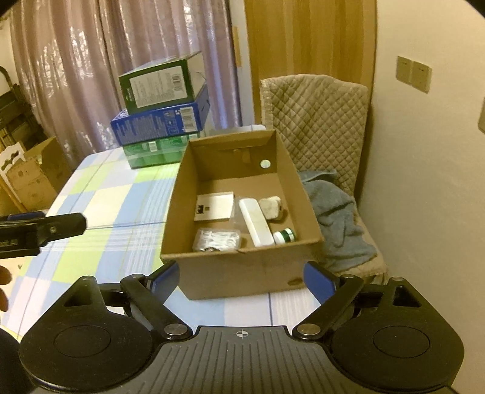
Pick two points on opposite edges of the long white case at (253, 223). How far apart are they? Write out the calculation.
Physical size ≈ 4.0 cm
Edge pixels: (246, 226), (265, 219)
Size in pixels = √((265 - 246)² + (226 - 219)²) = 20 px
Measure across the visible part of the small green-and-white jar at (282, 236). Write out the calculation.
Physical size ≈ 4.0 cm
Edge pixels: (273, 239), (294, 233)
Size in pixels = √((294 - 273)² + (239 - 233)²) = 22 px
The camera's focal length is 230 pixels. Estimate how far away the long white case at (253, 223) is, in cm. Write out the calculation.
Depth = focal length · physical size / size in pixels = 230 · 4.0 / 20 = 46.0 cm
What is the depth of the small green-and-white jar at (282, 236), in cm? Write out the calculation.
Depth = focal length · physical size / size in pixels = 230 · 4.0 / 22 = 41.8 cm
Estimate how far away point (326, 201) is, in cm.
76.9
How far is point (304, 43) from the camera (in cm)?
61.1
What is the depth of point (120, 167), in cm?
72.1
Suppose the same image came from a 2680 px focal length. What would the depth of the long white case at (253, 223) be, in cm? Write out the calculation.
Depth = focal length · physical size / size in pixels = 2680 · 4.0 / 20 = 536.0 cm
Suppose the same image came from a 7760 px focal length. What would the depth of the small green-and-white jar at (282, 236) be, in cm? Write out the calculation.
Depth = focal length · physical size / size in pixels = 7760 · 4.0 / 22 = 1410.9 cm
